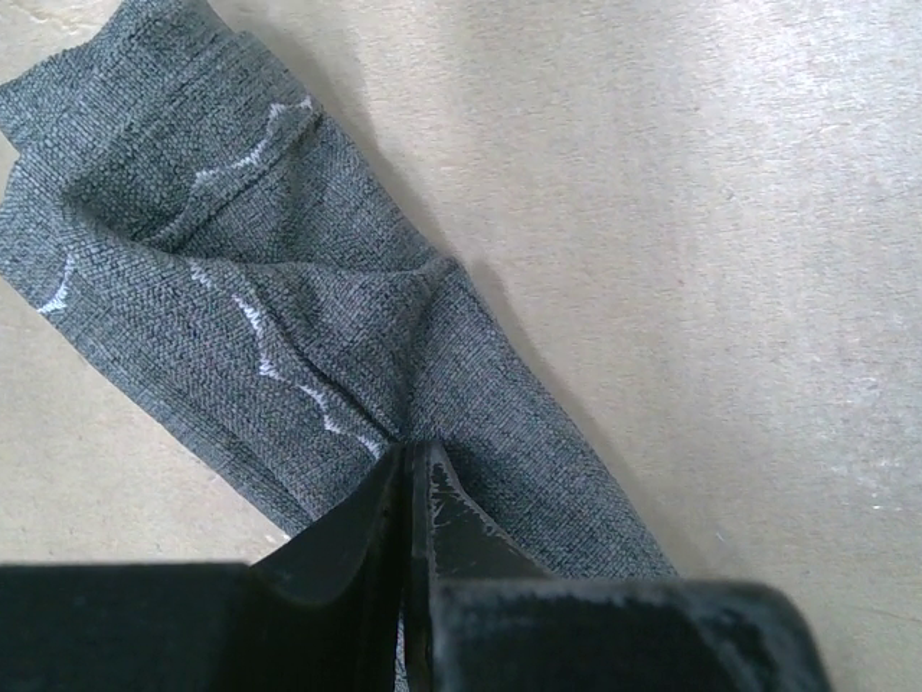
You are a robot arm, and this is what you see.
1. How far forward, along the gripper's axis, is the cloth at pixel (199,234) from the tips of the jaws? I need it in cm. A rough figure will do.
about 3 cm
2. Tell me which way, left or right, the TCP should go for the cloth at pixel (199,234).
left
